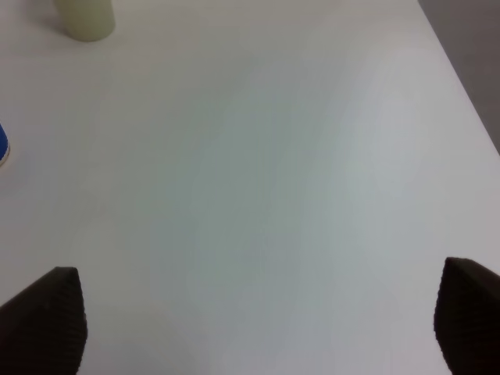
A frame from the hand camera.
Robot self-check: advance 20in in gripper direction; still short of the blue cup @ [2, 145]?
no
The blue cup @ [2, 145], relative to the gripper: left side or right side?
left
